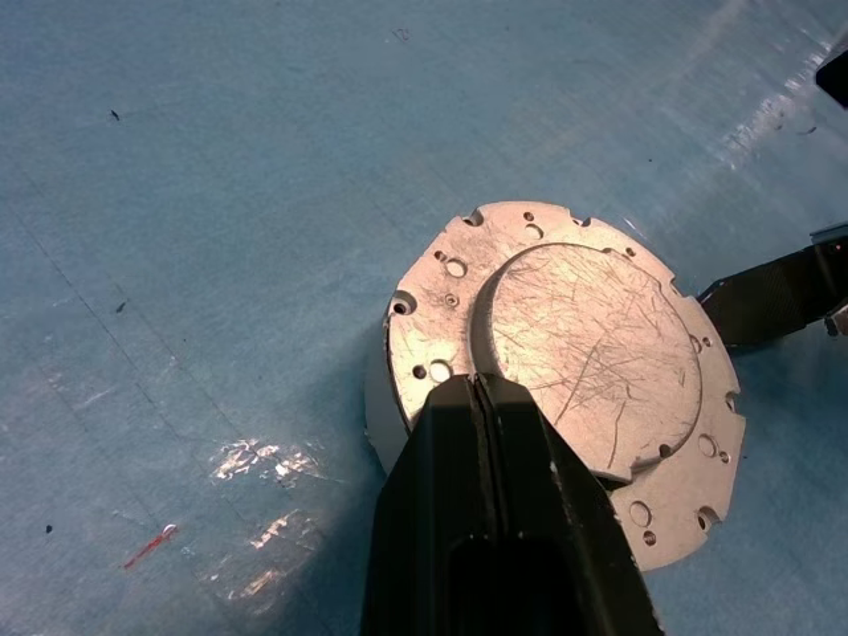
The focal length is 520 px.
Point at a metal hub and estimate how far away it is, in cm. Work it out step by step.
Position in the image: (528, 294)
Endpoints: (389, 305), (741, 442)
Size in the image = √((741 - 389)² + (442 - 305)²) = 378 px
True size ≈ 8.9 cm
Distance = focal length · true size / size in the image = 520 · 8.9 / 378 = 12.2 cm
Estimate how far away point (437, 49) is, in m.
0.243
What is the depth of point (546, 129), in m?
0.246
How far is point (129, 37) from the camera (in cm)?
18.5
